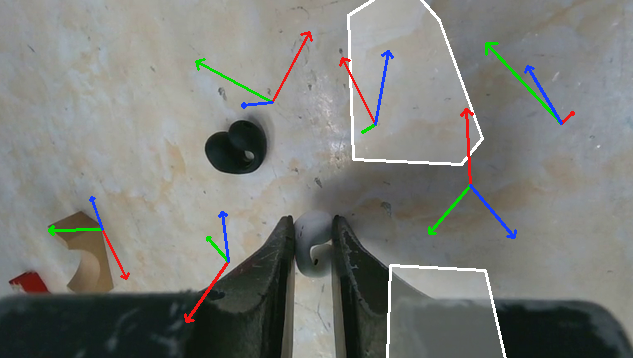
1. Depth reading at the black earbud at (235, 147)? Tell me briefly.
Approximately 15.3 centimeters.
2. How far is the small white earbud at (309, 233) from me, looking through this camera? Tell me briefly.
I'd estimate 14.0 centimeters.
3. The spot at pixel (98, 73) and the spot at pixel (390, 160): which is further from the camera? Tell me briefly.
The spot at pixel (98, 73) is the farther one.
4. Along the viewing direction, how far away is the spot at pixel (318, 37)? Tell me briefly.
Depth: 12.2 centimeters.
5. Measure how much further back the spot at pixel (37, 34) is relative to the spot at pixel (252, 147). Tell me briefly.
Looks like 6.4 centimeters.
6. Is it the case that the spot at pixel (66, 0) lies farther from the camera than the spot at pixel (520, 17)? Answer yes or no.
yes
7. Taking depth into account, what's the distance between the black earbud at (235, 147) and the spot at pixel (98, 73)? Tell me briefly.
About 10.5 centimeters.
